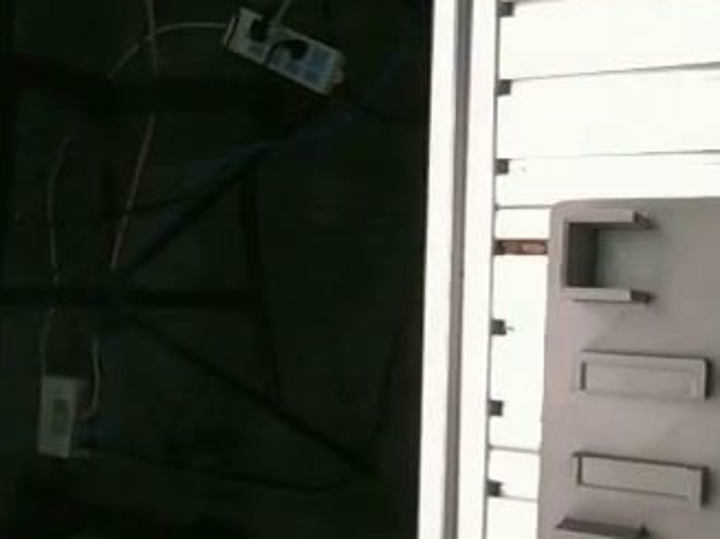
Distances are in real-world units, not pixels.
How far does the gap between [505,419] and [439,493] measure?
0.140 feet

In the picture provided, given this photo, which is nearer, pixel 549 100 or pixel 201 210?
pixel 549 100

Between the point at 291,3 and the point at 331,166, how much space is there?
255 mm

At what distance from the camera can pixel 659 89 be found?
0.35m

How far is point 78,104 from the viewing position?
4.787 feet

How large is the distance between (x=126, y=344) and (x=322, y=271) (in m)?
0.36

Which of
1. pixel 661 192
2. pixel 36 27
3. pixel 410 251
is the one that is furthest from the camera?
pixel 36 27

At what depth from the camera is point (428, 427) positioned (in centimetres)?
37.8

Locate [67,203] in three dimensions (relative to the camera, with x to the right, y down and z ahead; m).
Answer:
(-0.481, -0.108, 1.460)

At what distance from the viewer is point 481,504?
1.202ft

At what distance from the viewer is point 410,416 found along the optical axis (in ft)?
3.98

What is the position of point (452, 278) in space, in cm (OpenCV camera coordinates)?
(4.0, 0.4, 37.8)

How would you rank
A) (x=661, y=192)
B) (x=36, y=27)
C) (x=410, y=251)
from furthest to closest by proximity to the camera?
(x=36, y=27) → (x=410, y=251) → (x=661, y=192)

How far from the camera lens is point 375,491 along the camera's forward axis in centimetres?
123.1

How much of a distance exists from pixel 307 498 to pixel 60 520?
46.7cm

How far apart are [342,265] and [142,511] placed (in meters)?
0.53

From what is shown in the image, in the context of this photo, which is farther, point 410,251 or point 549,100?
point 410,251

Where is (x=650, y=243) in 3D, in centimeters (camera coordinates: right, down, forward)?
(11.7, -1.1, 34.6)

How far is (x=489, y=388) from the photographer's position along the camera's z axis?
1.216 ft

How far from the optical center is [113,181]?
4.682 feet

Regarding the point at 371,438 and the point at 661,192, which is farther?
the point at 371,438

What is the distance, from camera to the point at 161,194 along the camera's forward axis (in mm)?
1390

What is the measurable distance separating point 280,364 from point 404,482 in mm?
254
